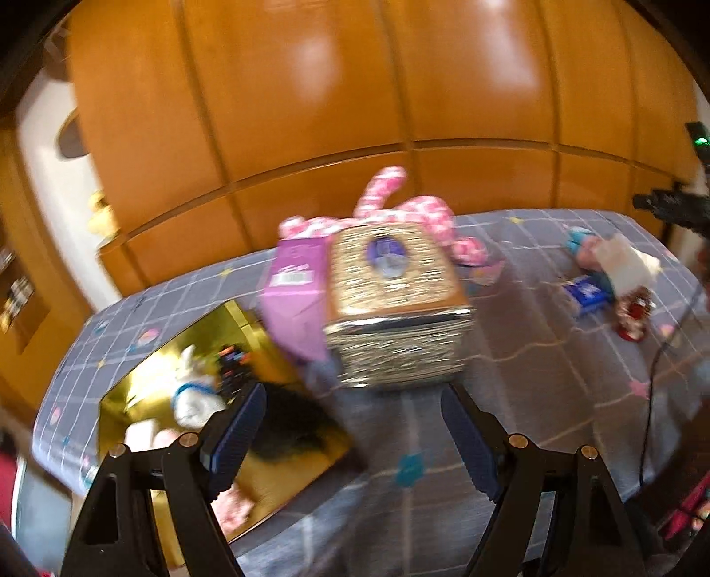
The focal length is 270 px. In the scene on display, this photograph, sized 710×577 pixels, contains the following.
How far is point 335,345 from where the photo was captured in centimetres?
21.1

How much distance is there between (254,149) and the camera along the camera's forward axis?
459mm

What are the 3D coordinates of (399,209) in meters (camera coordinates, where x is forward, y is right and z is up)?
(0.326, 0.059, 0.126)

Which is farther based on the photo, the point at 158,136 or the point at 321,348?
the point at 158,136

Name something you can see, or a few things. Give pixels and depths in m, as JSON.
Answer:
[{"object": "grey checked bedsheet", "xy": [532, 377], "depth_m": 0.231}, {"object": "ornate metal tissue box", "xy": [394, 302], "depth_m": 0.202}, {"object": "white plush toy", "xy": [195, 394], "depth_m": 0.240}, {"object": "gold tray", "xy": [132, 399], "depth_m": 0.295}, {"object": "purple carton", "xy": [297, 292], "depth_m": 0.249}]

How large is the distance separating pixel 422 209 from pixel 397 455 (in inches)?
11.23

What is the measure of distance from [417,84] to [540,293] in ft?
1.431

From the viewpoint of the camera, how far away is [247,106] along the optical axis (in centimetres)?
39.5

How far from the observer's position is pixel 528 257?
38.7cm

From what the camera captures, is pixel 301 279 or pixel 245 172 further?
pixel 245 172

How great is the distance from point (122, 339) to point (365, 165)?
2.146ft

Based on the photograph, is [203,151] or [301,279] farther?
[203,151]

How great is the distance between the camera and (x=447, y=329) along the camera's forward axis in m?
0.203

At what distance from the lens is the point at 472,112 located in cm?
41.2

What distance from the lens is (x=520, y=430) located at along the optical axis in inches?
7.64

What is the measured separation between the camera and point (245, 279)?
0.490 m

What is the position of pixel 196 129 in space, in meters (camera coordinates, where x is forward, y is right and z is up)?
(0.408, -0.326, 0.375)

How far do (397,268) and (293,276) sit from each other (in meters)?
0.104
